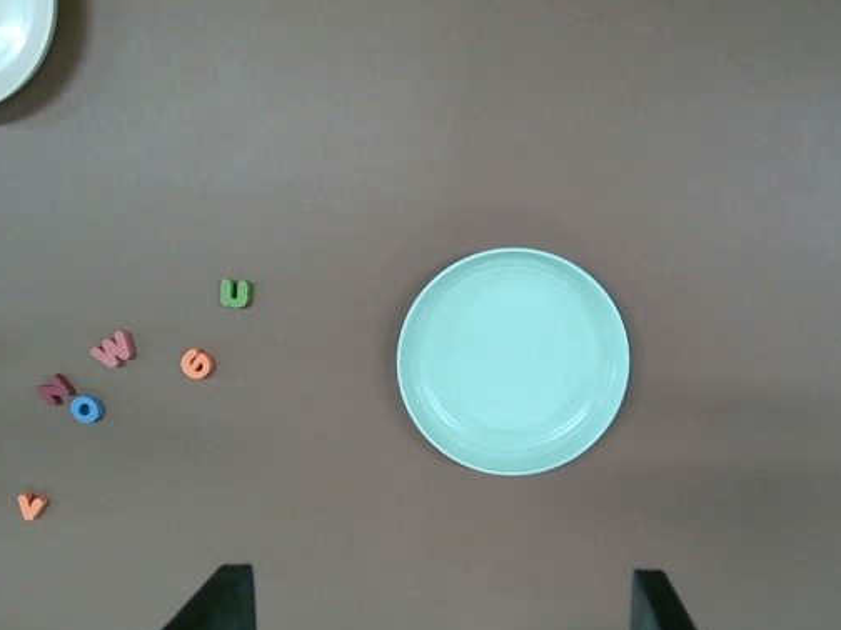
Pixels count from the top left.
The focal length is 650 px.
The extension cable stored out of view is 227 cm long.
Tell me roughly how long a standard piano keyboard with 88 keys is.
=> A standard 88-key piano keyboard is about 122 cm (48 inches) long.
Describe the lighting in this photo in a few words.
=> Soft and slightly dim
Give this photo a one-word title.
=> Tabletop
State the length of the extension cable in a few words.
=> 227 cm long
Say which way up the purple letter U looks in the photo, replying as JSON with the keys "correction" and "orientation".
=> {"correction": "The letter U is green, not purple.", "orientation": "upright"}
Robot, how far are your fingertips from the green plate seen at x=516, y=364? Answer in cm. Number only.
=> 41.2
